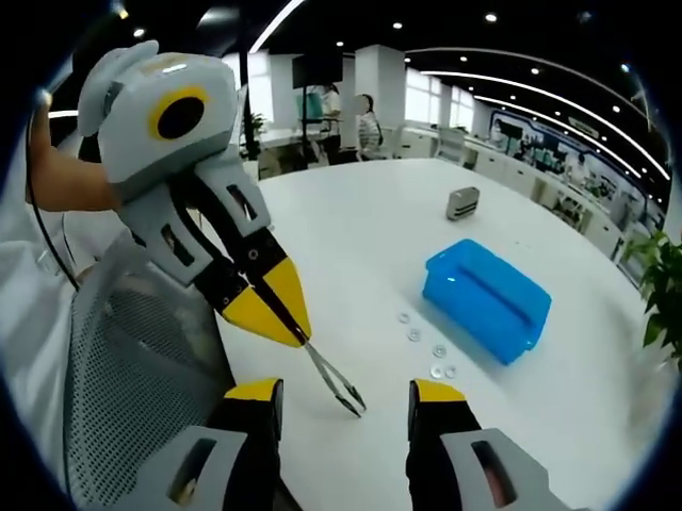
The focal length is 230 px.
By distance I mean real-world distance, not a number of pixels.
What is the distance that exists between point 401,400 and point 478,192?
50.0 centimetres

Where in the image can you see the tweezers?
[331, 381]

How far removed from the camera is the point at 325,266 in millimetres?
333

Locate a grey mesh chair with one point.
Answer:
(140, 362)

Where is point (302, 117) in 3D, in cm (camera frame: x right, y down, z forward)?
(-34.1, -127.9, 152.5)

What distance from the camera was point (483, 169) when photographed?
211.1cm

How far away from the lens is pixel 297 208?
0.490 m

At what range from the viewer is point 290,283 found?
0.120m

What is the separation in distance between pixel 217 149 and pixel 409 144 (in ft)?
11.952

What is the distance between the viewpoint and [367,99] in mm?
1616

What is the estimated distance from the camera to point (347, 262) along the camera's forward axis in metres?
0.342

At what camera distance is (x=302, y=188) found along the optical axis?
23.29 inches

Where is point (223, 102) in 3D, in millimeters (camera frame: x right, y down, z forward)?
(-56, -80, 72)

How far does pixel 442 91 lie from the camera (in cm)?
422.6

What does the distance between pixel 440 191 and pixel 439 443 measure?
0.699 meters

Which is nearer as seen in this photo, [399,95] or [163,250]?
[163,250]

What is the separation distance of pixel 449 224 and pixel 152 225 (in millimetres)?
501

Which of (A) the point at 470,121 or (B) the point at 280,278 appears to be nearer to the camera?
(B) the point at 280,278

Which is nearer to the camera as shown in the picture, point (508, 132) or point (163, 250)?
point (163, 250)
